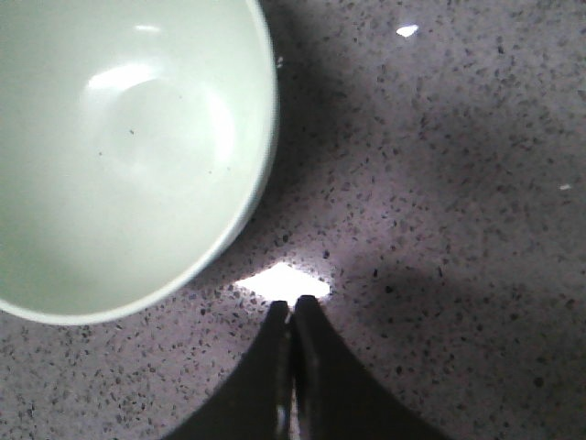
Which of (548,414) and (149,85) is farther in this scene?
(149,85)

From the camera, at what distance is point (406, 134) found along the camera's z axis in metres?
0.173

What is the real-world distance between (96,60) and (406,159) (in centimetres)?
13.3

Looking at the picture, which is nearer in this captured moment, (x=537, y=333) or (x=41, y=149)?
(x=537, y=333)

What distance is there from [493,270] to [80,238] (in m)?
0.157

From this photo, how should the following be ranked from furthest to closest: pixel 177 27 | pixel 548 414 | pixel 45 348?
pixel 45 348 → pixel 177 27 → pixel 548 414

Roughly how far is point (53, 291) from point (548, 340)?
0.567 feet

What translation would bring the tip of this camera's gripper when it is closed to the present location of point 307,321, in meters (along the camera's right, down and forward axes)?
(0.001, -0.008, -0.019)

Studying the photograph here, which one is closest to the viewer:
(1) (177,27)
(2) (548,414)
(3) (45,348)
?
(2) (548,414)

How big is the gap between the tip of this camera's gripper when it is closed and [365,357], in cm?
6.5

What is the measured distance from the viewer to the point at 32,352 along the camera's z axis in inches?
7.96

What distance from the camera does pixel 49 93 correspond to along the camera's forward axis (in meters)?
0.189

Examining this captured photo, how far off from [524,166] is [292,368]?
4.74 inches

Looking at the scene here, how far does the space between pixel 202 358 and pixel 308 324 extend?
0.341 feet

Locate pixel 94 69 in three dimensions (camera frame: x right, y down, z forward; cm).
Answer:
(-8.2, -5.9, 19.1)

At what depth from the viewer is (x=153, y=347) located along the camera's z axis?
0.623ft

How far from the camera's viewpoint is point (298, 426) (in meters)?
0.096

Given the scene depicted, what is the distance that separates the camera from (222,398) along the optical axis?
0.072m

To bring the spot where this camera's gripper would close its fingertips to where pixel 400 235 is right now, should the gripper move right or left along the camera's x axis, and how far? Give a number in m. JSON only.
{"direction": "right", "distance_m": 0.039}

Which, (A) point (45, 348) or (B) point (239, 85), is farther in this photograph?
(A) point (45, 348)

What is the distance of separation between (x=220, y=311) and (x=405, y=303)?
73mm

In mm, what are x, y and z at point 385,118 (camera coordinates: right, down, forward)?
(37, -35, 175)

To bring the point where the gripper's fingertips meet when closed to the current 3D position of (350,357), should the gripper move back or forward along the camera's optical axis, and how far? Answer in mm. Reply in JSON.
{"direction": "back", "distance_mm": 33}

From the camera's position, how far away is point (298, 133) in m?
0.182

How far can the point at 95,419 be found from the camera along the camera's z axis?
7.62 inches

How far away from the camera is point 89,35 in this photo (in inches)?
7.23

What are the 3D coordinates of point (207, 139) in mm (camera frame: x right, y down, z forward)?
(-34, -29, 186)
